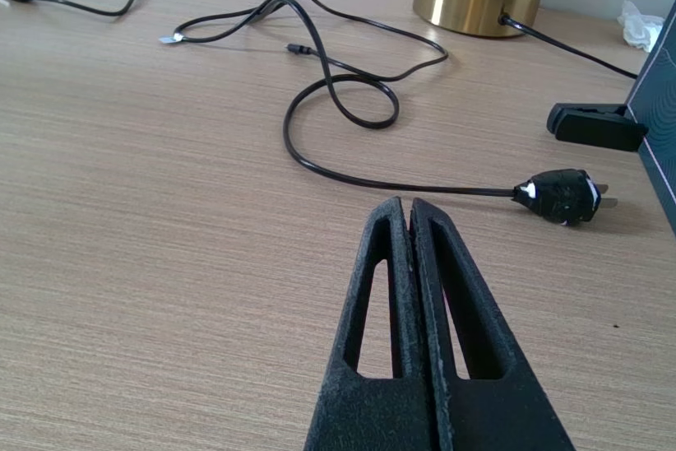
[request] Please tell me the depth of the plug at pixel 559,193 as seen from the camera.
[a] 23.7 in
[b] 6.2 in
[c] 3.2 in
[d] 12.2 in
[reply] d
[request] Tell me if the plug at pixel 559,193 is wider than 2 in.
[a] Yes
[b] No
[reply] b
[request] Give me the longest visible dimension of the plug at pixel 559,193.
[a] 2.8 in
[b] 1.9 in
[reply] b
